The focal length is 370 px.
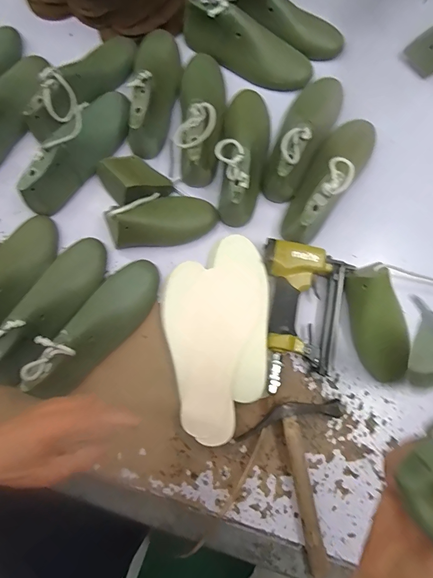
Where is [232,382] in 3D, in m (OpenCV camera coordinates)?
(0.024, 0.137, 0.538)

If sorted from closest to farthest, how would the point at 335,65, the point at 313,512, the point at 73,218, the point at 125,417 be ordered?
the point at 125,417, the point at 313,512, the point at 73,218, the point at 335,65

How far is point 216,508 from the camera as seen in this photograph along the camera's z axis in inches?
20.61

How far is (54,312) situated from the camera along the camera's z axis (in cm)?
54.7

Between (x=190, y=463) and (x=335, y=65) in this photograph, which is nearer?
(x=190, y=463)

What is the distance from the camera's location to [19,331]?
51.0cm

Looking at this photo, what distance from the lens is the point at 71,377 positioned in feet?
1.734

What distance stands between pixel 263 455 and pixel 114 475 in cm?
21.8

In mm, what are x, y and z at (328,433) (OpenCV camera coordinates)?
(168, 215, 550)

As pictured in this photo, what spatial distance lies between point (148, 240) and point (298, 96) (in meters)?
0.376

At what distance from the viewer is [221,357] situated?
0.548 metres

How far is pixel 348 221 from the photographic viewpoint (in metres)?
0.773

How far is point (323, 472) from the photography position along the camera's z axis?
537 mm

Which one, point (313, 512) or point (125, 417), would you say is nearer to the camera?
point (125, 417)

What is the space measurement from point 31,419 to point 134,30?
696mm

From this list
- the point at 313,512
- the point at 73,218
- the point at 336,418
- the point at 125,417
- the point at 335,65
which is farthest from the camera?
the point at 335,65

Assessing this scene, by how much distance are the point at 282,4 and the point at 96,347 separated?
65.4cm

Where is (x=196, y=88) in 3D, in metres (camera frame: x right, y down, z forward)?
(-0.035, -0.357, 0.655)

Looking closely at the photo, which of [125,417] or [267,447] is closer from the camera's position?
[125,417]

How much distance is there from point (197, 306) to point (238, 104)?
1.196 feet

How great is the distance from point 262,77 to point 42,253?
19.55 inches

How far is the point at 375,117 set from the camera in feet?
2.301

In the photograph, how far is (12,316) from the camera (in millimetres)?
499
